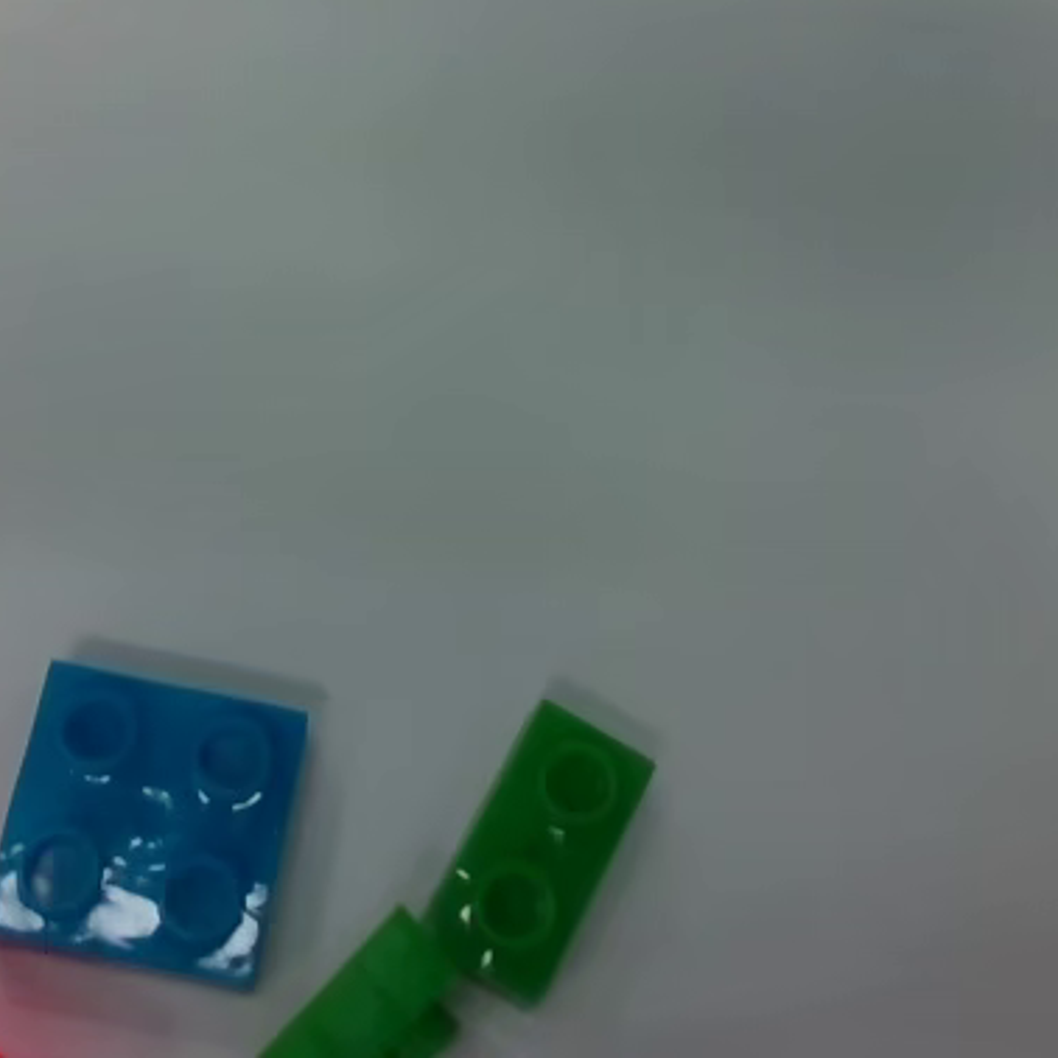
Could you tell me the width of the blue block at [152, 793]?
31 millimetres.
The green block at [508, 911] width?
15 millimetres.
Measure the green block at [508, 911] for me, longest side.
32 millimetres.
